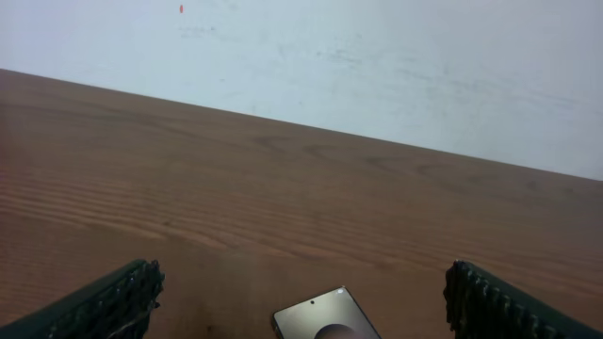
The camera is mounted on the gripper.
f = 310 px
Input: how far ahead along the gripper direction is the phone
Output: The phone is 10.9 centimetres ahead.
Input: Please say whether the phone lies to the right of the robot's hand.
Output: Yep
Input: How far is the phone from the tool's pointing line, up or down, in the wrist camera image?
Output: You need 15.7 centimetres down.
